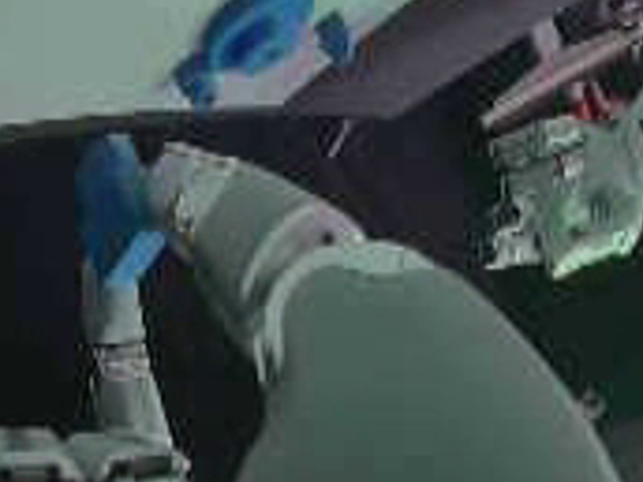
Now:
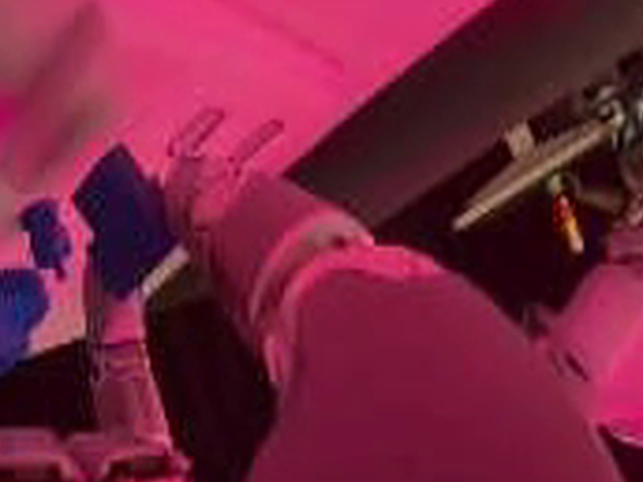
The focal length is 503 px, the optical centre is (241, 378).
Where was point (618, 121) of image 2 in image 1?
[641, 33]
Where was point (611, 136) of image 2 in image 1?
[633, 47]
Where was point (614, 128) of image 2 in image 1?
[637, 40]
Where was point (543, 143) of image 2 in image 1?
[568, 47]
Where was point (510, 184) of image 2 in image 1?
[534, 86]
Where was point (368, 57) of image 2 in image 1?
out of view
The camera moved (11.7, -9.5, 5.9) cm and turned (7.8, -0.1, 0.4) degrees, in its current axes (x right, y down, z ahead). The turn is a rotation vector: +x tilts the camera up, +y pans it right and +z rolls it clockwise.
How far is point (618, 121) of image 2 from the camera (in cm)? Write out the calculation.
In image 1: (641, 33)
Lens distortion: too large to triangulate
Estimated depth ≈ 114.1 cm
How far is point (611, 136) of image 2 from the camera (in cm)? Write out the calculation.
In image 1: (633, 47)
Lens distortion: too large to triangulate
Estimated depth ≈ 119.1 cm
